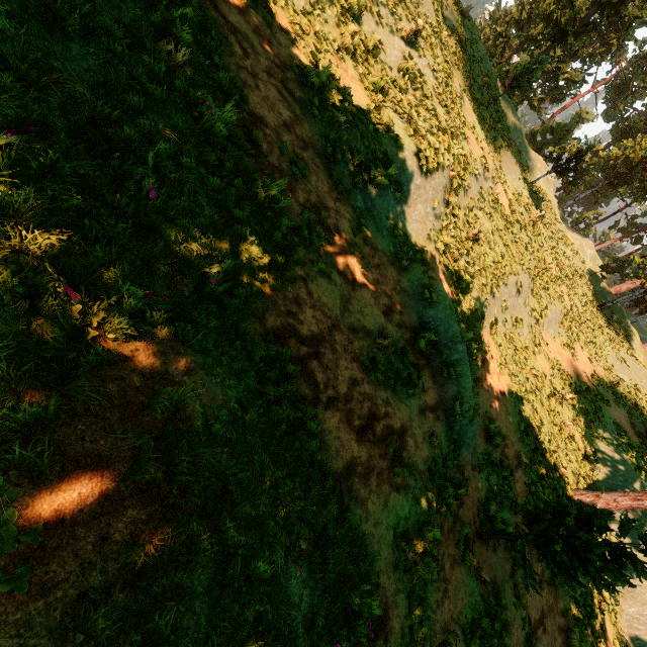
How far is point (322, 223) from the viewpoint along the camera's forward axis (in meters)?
6.56

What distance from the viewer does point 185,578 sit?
2496 mm

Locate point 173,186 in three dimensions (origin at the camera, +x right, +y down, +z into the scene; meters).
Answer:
(-1.82, -1.66, 3.92)

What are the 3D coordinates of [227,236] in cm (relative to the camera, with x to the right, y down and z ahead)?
(-130, -119, 440)

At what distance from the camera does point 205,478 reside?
289cm

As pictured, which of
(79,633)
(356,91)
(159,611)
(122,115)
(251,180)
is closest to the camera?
(79,633)

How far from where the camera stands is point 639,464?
15.7 meters

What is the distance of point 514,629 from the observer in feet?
25.2

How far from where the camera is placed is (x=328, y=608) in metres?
3.99

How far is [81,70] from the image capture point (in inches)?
125

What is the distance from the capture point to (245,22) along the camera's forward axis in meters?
6.78

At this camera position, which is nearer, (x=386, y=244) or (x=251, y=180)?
(x=251, y=180)

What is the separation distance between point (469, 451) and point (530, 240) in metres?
13.0

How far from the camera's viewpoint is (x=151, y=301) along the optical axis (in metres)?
2.99

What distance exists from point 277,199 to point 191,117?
68.6 inches

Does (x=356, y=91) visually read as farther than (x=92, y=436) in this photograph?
Yes

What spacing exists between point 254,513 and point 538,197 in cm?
3570

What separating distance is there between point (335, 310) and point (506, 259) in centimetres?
1218

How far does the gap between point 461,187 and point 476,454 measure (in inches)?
399

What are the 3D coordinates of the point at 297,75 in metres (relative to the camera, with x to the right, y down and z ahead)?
(-0.61, -5.89, 7.67)

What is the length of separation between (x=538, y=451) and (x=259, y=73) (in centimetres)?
1489

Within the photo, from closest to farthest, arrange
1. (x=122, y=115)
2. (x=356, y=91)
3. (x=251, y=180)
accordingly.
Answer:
(x=122, y=115), (x=251, y=180), (x=356, y=91)

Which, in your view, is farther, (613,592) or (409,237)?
(409,237)
